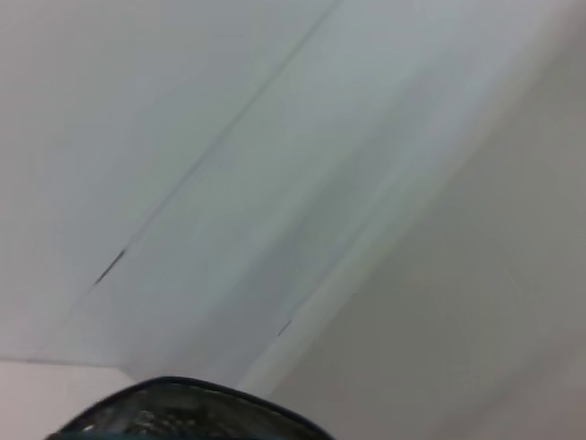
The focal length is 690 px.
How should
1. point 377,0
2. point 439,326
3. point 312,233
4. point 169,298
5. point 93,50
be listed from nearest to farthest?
point 93,50, point 377,0, point 169,298, point 312,233, point 439,326

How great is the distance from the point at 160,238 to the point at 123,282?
0.061 m

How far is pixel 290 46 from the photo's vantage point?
0.670 meters

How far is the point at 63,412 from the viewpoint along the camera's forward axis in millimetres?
666

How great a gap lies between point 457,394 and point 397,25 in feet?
2.998

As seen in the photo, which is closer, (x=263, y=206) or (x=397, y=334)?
(x=263, y=206)

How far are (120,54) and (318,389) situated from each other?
114.6cm

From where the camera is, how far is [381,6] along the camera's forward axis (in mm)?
749

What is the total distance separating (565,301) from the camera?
57.48 inches

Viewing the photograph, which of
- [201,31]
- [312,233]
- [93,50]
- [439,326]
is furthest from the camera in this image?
[439,326]

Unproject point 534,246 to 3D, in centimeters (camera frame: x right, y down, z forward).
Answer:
(50.9, 5.5, 148.1)

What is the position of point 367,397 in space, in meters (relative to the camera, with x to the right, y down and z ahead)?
(0.158, 0.381, 1.497)

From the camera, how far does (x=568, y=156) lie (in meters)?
1.479

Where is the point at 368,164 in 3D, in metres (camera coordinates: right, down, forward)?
(0.118, -0.087, 1.082)

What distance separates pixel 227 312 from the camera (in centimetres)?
103.5

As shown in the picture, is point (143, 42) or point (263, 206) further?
point (263, 206)

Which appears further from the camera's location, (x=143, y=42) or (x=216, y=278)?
(x=216, y=278)

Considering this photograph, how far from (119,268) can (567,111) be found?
3.632 ft

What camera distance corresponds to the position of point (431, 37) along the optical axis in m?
0.911

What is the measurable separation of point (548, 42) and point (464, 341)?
2.065 feet

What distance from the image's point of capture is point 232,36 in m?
0.588

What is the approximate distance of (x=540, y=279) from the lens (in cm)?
147.4

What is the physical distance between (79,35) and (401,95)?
601 mm
